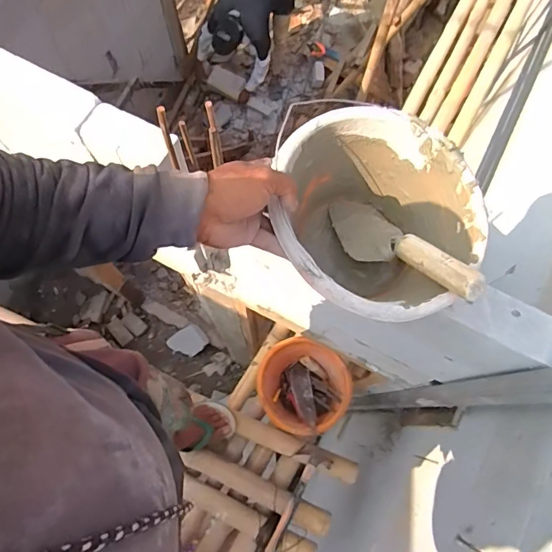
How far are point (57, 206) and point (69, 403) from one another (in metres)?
0.180

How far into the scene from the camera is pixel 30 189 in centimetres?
37.1

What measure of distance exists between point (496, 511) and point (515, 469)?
7.6cm

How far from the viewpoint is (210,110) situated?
59.4 centimetres

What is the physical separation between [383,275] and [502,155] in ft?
5.891

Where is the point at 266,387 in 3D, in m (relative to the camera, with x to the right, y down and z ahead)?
(-0.028, 0.341, 1.389)

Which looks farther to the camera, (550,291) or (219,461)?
(219,461)

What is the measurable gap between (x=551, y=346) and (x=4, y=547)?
0.692 m

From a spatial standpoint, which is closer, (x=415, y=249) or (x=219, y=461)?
(x=415, y=249)

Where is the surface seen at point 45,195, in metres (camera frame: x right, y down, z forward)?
(-0.190, -0.067, 0.375)

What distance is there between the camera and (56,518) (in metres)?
0.221

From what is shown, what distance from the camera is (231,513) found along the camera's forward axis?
51.55 inches

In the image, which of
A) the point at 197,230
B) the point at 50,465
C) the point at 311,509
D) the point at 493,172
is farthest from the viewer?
the point at 493,172

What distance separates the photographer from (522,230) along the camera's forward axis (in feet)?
4.149

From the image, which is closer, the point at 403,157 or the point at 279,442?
the point at 403,157

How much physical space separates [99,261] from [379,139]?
14.64 inches

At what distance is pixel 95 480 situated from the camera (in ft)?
0.862

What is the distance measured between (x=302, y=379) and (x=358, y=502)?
53.1cm

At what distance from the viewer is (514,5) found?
200.0cm

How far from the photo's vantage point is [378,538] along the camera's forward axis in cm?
123.5

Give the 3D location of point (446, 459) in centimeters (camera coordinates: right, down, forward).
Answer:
(38.3, 41.2, 101.9)

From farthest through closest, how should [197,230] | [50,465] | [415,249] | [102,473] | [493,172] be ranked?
[493,172]
[415,249]
[197,230]
[102,473]
[50,465]

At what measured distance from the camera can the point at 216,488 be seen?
134.2 centimetres
